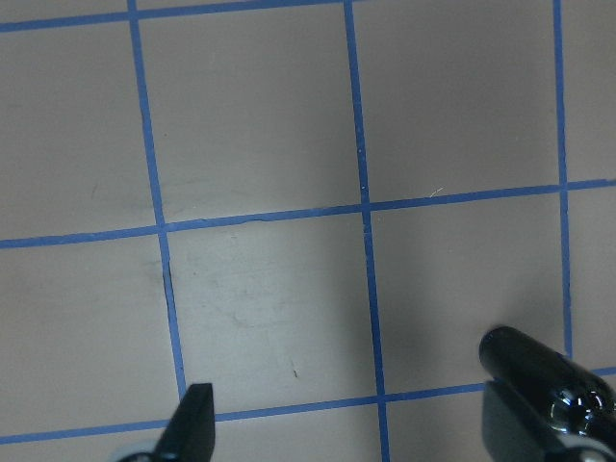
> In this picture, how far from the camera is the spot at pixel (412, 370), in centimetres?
55.3 cm.
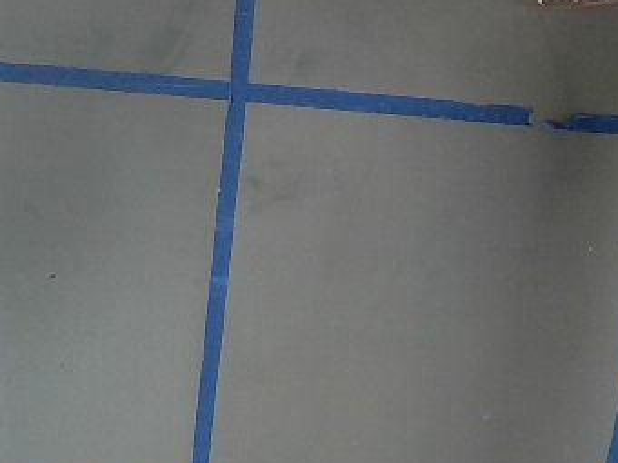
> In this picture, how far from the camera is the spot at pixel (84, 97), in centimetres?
43.7 cm.
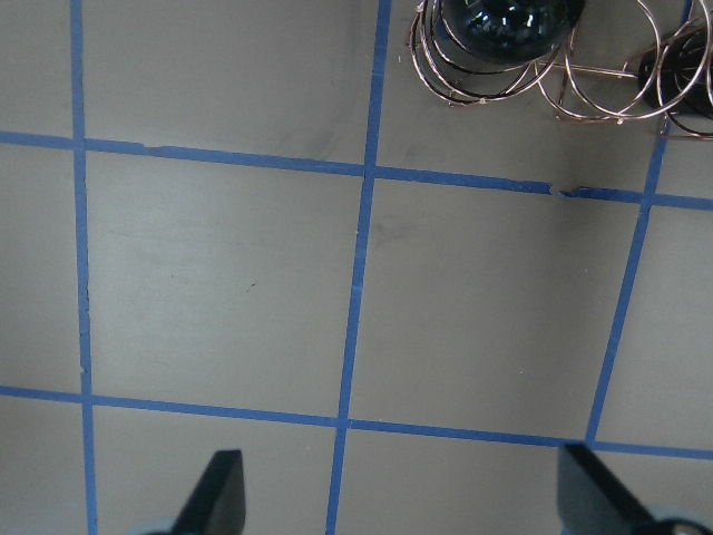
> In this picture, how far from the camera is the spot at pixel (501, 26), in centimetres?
24.9 cm.
